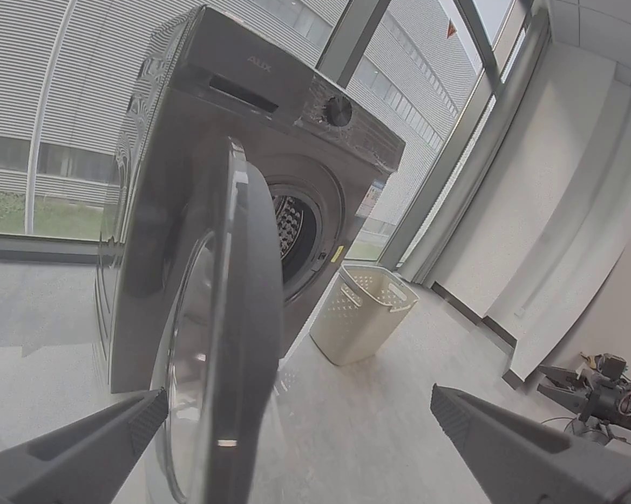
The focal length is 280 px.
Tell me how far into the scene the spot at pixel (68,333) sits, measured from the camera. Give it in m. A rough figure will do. 0.61 meters
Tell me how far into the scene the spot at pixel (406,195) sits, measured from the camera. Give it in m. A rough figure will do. 2.18 meters
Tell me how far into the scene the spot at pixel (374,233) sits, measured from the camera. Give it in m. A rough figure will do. 2.19 meters
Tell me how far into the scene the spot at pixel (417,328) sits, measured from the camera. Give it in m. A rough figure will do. 1.80 meters
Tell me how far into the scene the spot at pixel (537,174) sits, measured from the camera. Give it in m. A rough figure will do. 2.07 meters
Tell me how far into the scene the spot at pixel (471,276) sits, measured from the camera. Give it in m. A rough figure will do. 2.49 meters
